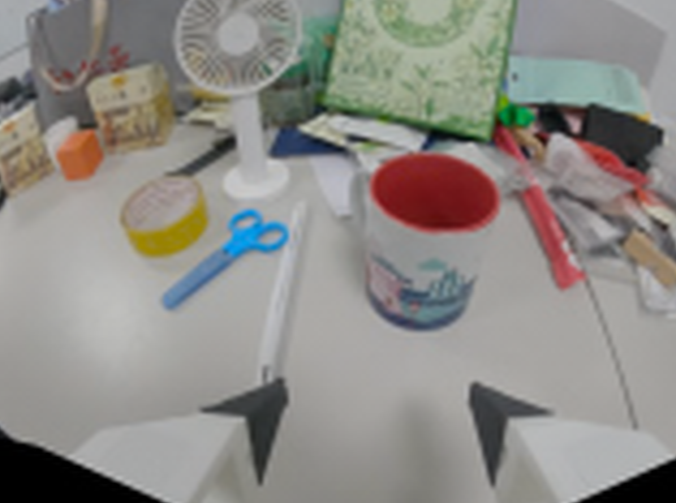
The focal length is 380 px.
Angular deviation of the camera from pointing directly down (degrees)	45 deg
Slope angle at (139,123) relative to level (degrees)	88 deg
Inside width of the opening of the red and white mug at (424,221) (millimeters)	76 millimeters
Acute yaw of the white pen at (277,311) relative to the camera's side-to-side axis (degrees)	85 deg
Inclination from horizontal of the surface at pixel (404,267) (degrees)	89 deg
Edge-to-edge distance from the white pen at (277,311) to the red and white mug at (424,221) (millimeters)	46 millimeters
